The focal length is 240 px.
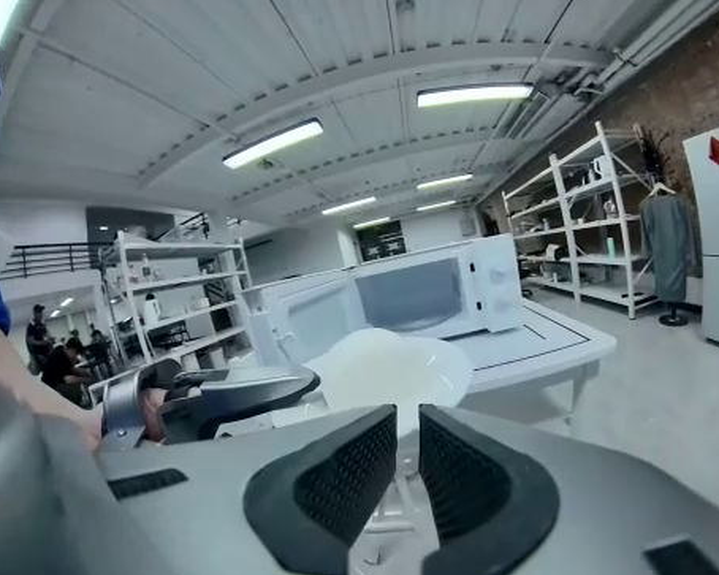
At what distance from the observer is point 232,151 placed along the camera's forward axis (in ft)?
8.87

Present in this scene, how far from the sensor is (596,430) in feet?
2.35

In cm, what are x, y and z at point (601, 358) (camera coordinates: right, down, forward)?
(47.6, 14.8, 32.3)

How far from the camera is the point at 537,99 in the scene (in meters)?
1.90

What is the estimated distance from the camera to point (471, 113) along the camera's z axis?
2.63 m

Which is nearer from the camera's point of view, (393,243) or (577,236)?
(577,236)

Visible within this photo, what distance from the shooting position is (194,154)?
2.21 metres

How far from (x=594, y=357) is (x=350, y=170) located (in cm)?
404.4

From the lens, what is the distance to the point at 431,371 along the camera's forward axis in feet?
0.54

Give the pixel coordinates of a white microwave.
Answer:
(423, 289)

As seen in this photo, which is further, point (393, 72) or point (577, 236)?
point (577, 236)

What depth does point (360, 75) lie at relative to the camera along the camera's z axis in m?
1.71

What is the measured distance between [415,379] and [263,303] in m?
0.21

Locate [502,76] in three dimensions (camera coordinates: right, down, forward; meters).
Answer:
(1.468, -2.360, 1.813)

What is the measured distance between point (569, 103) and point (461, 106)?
54.90 inches

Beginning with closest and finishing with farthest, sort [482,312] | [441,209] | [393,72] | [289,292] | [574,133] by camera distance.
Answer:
[289,292], [482,312], [393,72], [574,133], [441,209]

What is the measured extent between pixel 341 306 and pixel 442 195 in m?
4.51

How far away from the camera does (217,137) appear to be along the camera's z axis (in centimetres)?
207.9
